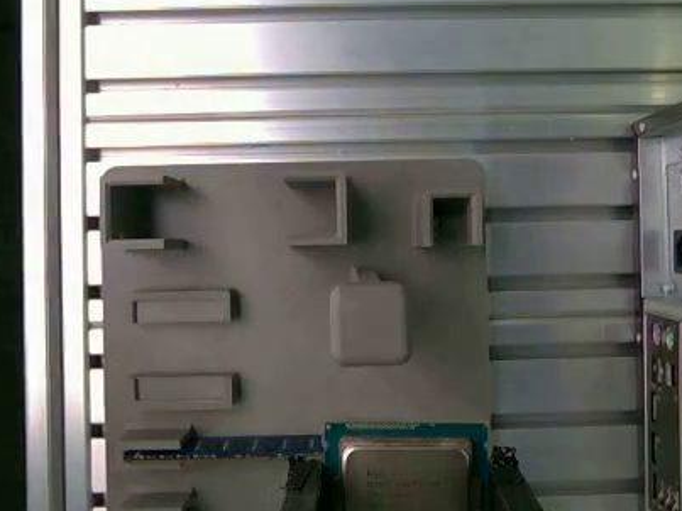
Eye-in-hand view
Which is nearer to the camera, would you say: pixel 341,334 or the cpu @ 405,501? The cpu @ 405,501
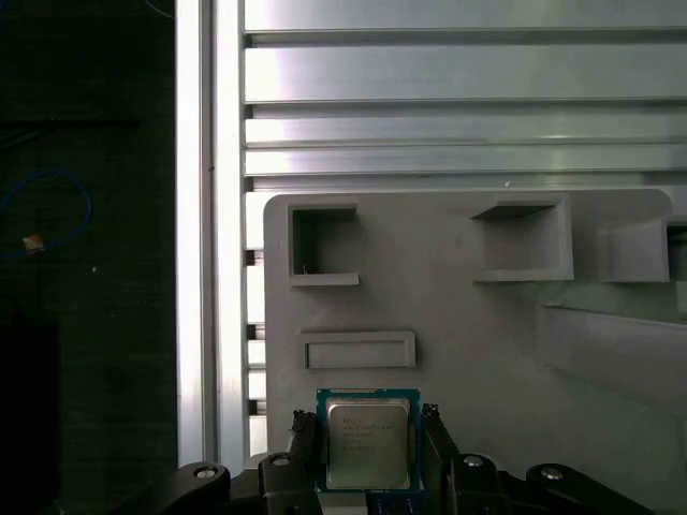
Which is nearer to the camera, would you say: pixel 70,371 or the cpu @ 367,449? The cpu @ 367,449
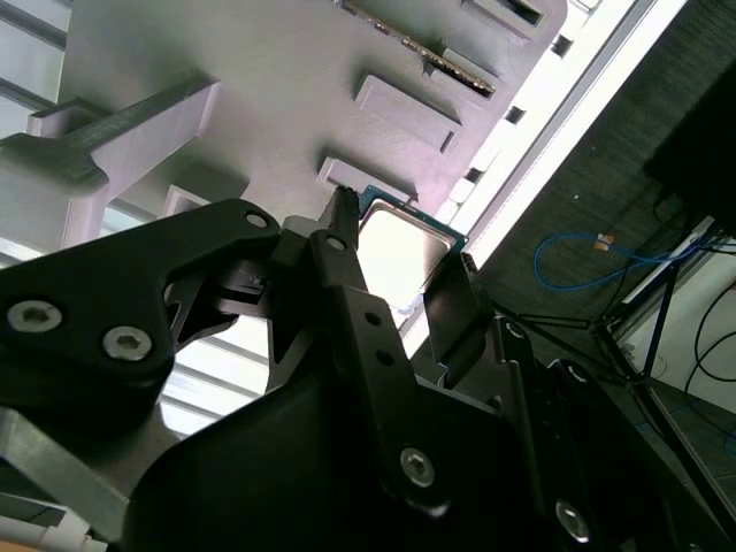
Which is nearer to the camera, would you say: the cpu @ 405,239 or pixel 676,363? The cpu @ 405,239
